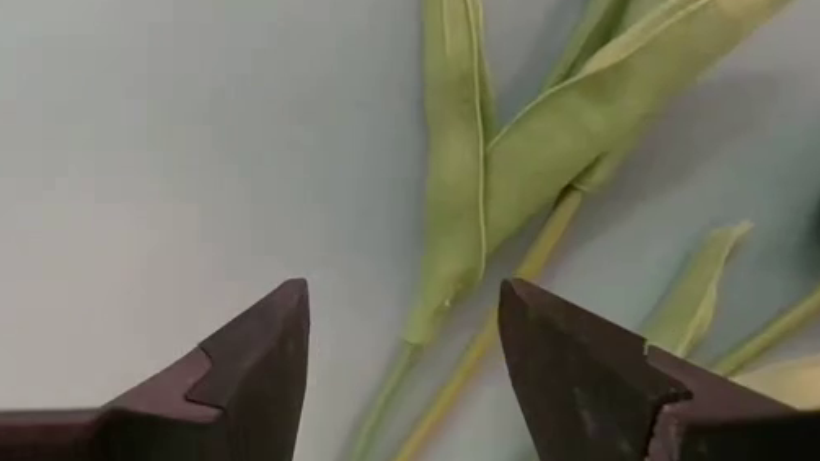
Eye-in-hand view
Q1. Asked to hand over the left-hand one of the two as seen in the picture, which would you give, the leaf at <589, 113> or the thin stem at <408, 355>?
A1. The thin stem.

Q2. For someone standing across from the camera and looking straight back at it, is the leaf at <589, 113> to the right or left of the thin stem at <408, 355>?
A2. Left.

